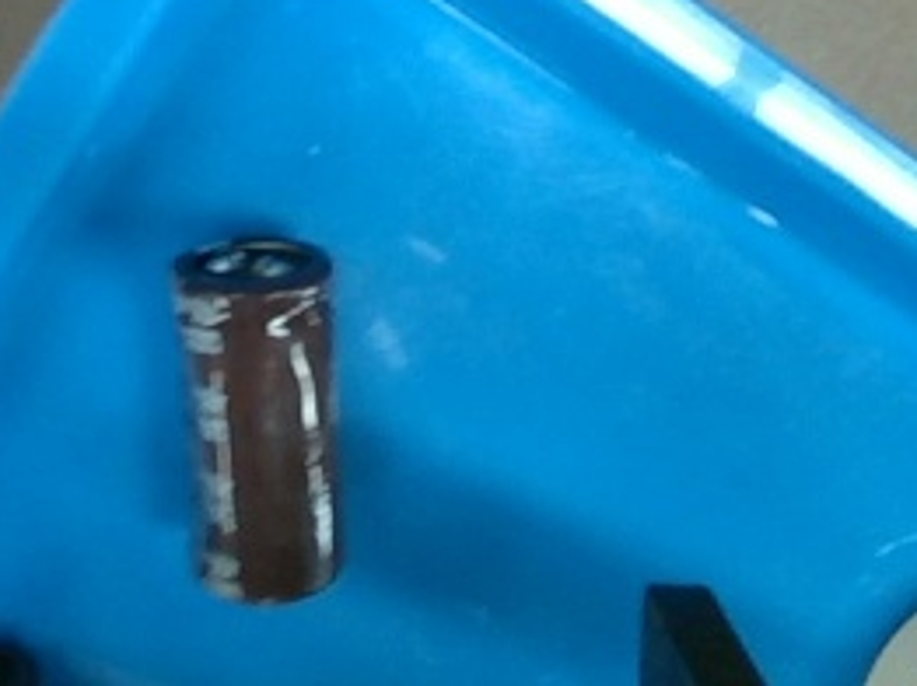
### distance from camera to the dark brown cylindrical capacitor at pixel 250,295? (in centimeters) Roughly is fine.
roughly 23 cm

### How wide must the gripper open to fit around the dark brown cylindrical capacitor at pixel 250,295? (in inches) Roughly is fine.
roughly 1 in

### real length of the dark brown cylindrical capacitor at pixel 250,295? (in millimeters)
roughly 65 mm

